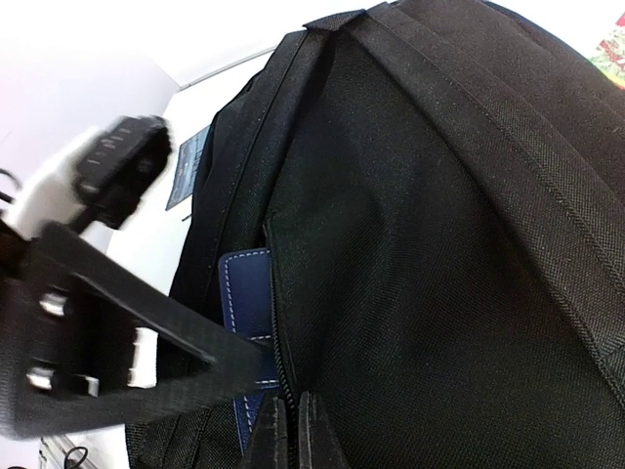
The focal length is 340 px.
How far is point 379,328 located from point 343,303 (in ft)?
0.06

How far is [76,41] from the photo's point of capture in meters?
0.47

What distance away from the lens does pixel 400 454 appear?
97 millimetres

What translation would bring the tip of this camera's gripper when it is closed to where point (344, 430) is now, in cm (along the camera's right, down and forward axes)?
(1.2, 2.0, 1.5)

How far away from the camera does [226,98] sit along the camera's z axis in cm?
53.1

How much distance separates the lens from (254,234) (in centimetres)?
16.9

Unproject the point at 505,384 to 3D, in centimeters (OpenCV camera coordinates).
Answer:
(6.8, 5.1, 9.3)

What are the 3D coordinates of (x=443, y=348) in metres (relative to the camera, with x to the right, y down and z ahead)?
(0.049, 0.040, 0.109)

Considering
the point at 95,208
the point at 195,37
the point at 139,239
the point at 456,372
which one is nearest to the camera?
the point at 456,372

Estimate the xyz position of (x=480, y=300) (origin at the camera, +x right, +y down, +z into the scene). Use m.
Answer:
(0.066, 0.024, 0.113)

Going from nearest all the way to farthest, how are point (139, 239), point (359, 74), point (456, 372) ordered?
point (456, 372), point (359, 74), point (139, 239)

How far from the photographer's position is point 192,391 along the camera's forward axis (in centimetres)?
8.4

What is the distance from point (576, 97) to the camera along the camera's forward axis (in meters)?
0.13

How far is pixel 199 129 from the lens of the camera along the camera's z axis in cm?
52.5

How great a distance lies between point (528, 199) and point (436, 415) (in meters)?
0.09

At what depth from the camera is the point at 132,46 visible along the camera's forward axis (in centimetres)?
59.1

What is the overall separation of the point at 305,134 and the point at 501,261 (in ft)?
0.42

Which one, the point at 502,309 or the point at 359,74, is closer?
the point at 502,309

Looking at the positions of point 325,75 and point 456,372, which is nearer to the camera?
point 456,372

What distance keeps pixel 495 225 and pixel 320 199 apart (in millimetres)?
83

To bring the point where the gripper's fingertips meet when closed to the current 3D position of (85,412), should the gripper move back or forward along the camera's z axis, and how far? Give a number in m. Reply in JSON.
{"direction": "back", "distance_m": 0.026}

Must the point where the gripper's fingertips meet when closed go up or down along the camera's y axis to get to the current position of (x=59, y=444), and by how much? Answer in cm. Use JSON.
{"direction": "down", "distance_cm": 29.3}

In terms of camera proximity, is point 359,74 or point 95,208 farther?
point 359,74

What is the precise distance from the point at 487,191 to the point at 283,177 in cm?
10.5

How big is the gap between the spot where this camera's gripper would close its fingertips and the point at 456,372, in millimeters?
51

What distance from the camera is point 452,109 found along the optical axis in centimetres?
15.0

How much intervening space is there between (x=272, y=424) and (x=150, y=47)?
766mm
